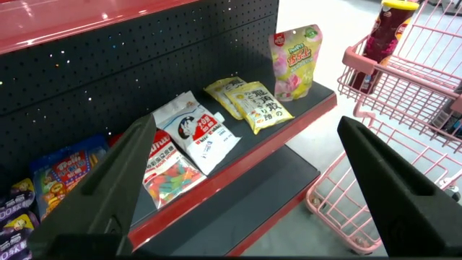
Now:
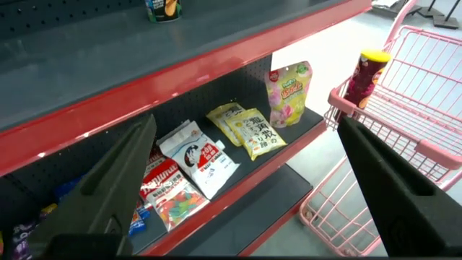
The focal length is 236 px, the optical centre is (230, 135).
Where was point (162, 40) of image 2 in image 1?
out of view
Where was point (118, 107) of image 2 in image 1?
[76, 15]
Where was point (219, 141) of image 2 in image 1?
[217, 113]
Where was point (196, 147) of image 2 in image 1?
[192, 119]
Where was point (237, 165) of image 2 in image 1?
[237, 139]
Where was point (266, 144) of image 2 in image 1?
[270, 116]
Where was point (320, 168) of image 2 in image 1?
[327, 155]
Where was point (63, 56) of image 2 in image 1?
out of view
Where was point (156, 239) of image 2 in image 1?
[144, 217]
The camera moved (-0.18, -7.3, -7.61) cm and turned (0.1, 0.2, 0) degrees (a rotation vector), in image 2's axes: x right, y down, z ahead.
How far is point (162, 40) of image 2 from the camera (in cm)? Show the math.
In image 1: out of view, so can't triangulate
Estimated depth ≈ 36.2 cm
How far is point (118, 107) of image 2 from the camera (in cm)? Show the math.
In image 1: (76, 15)
Lens distortion: small
Without the rotation = (76, 15) rotated by (-0.1, -0.2, 0) degrees = (75, 15)
Parallax in y = 15 − 107 = -92 px
Pixels from centre = 15 − 135 = -120 px
Depth = (focal length × move down − pixels from centre × move ahead) ÷ parallax = (236 × (-7.3) − (-120) × (-7.61)) ÷ (-92) = (-1722.8 − 913.2) ÷ (-92) = -2636 ÷ (-92) = 28.7 cm
